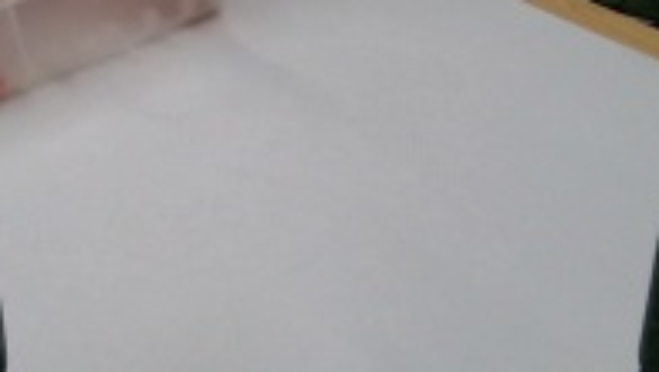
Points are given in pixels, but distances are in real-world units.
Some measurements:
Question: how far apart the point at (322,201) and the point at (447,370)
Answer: The distance is about 9.1 cm.

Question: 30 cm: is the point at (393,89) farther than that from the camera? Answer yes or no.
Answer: yes

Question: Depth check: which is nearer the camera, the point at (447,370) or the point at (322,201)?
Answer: The point at (447,370) is nearer.

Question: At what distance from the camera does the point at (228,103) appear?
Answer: It's 35.7 cm away.

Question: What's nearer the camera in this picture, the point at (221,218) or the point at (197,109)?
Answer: The point at (221,218).

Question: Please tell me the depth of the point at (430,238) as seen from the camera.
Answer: Estimated at 29.8 cm.

